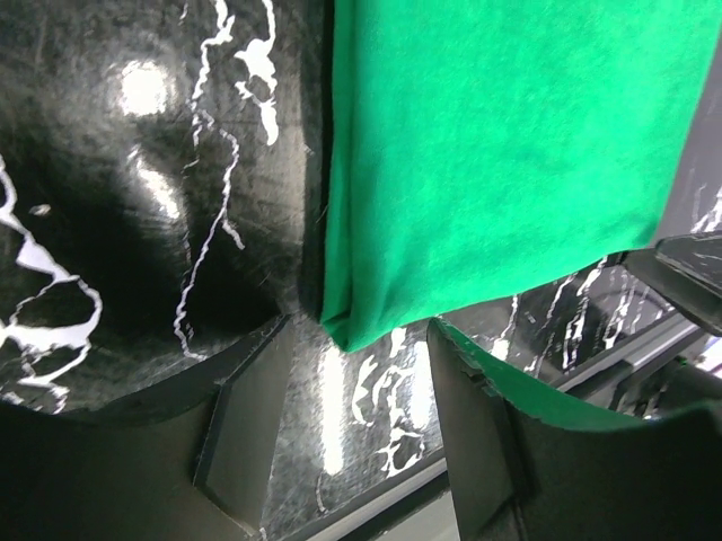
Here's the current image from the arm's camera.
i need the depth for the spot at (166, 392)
~8 cm.
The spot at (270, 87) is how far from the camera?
~12 cm.
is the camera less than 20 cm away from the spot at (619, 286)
No.
